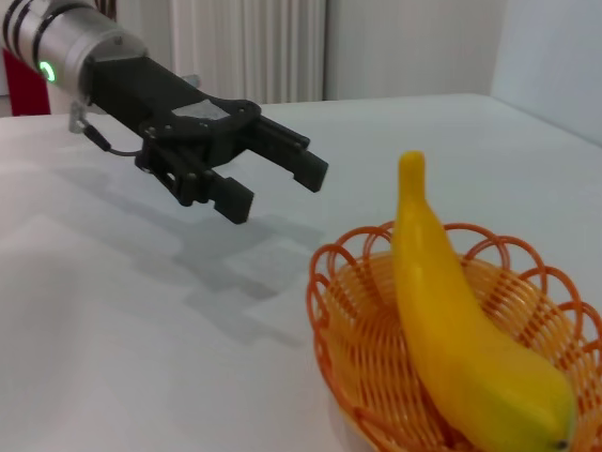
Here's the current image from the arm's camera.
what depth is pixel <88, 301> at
0.380 m.
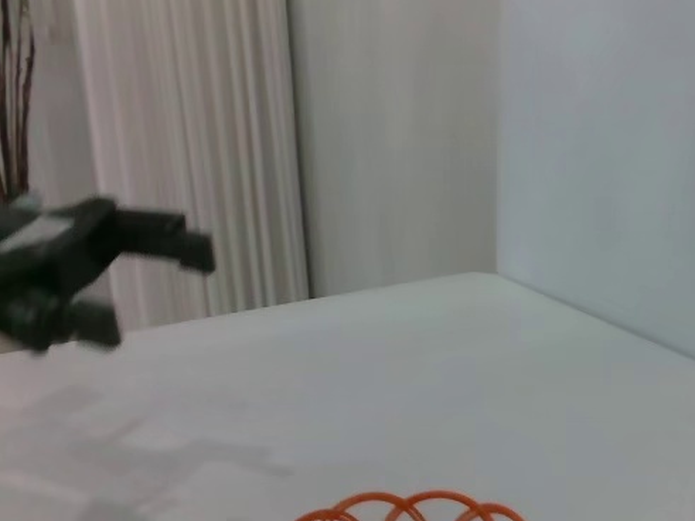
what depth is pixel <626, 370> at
0.624 m.
